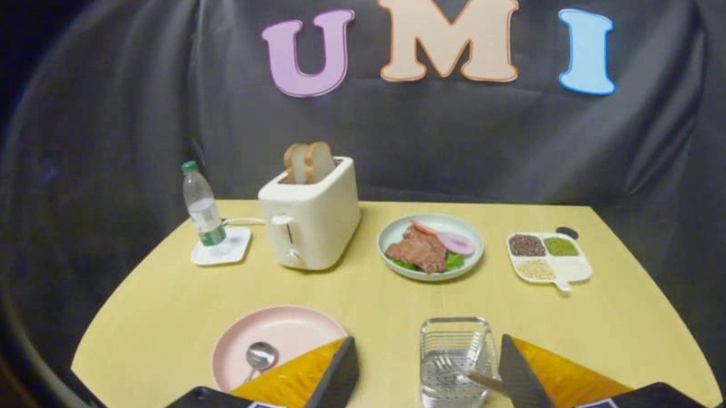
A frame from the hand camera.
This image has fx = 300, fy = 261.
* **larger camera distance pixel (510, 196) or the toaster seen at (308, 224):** pixel (510, 196)
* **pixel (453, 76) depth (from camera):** 689 millimeters
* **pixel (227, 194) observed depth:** 1034 millimeters
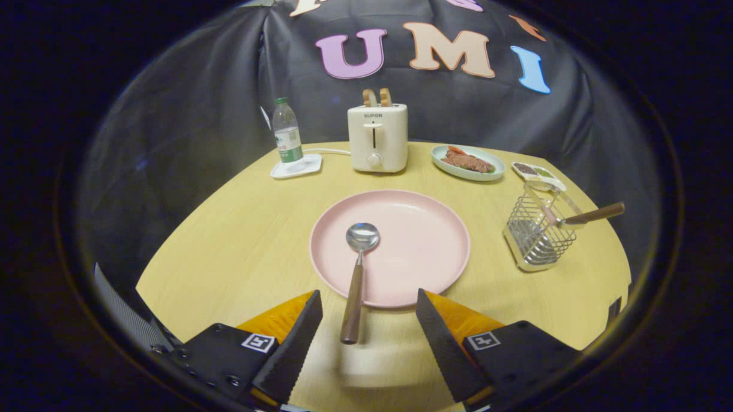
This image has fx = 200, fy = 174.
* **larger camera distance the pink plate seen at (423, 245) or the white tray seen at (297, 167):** the white tray
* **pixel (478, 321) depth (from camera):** 80 millimeters
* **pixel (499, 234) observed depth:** 269 millimeters
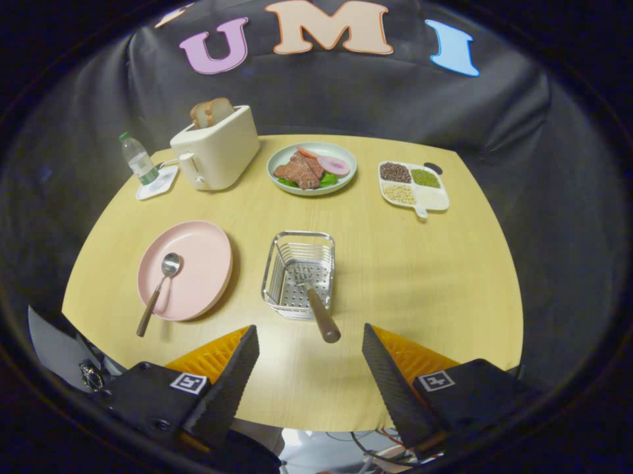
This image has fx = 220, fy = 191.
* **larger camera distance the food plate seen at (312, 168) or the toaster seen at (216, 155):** the food plate
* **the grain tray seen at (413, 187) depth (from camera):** 442 millimeters
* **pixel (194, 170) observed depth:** 408 millimeters
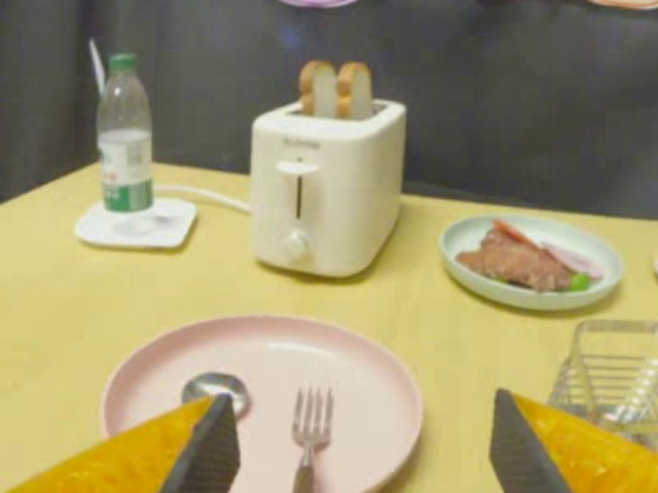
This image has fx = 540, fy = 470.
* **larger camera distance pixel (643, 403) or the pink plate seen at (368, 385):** the pink plate seen at (368, 385)
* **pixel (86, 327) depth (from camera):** 459 millimeters
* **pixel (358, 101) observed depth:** 578 millimeters
